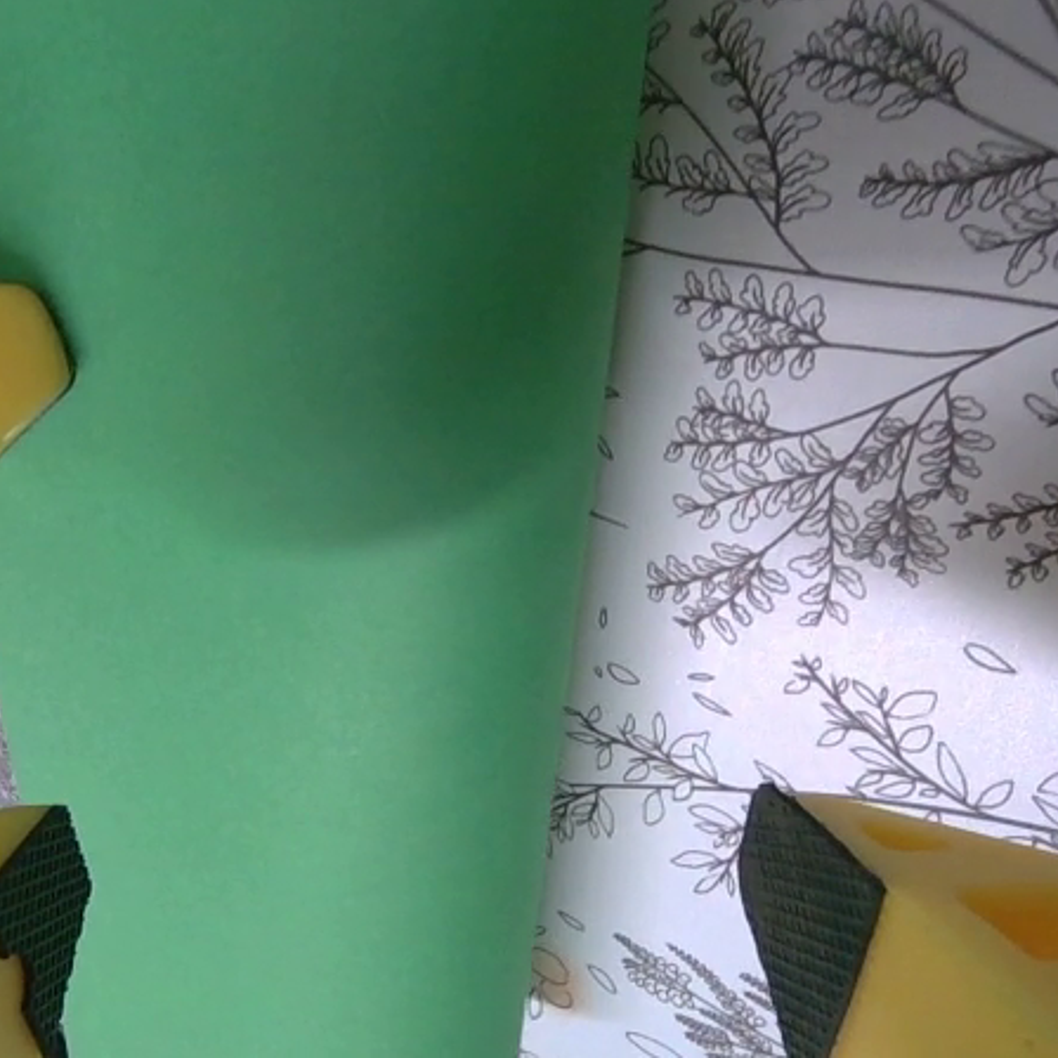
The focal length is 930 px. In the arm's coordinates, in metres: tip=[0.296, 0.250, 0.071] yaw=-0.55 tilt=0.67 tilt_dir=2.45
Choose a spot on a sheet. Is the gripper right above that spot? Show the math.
Sheet: pixel (284, 468)
Going straight down, the gripper lands at: (658, 619)
Gap right in the image ≈ -0.037 m
Gap up in the image ≈ 0.026 m
Image right, in the arm's axes = (cos(yaw), sin(yaw)) = (cos(-0.55), sin(-0.55)) = (0.853, -0.523)
Image up, in the arm's axes = (-sin(yaw), cos(yaw)) = (0.523, 0.853)
Move = gap right * image right + gap up * image up = -0.037 * (0.853, -0.523) + 0.026 * (0.523, 0.853) = (-0.018, 0.042) m
Goal = tip + move = (0.296, 0.250) + (-0.018, 0.042) = (0.278, 0.292) m
Distance to move = sqrt((-0.018)^2 + 0.042^2) = 0.046 m
Lined up (within 0.02 m)? 0.046 >= 0.02, so no
